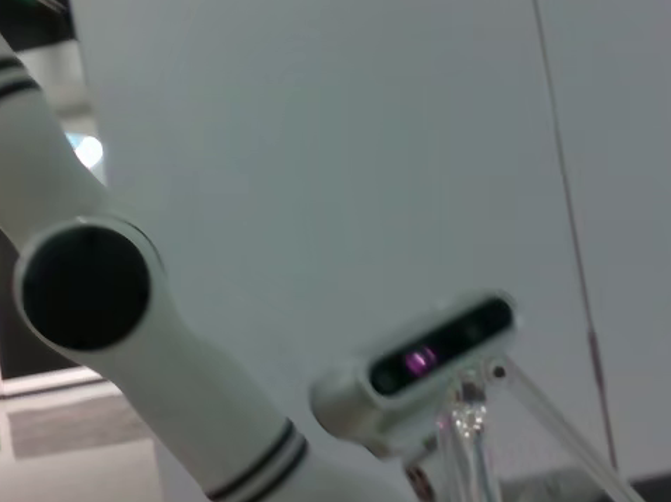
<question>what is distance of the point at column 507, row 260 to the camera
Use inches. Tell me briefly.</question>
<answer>Close to 27.0 inches.</answer>
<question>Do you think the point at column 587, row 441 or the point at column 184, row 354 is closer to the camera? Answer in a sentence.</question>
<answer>The point at column 184, row 354 is closer.</answer>
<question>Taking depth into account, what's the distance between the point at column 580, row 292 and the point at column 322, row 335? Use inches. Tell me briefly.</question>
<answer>Around 8.2 inches.</answer>
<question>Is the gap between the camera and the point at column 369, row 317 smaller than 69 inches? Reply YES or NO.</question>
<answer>YES</answer>
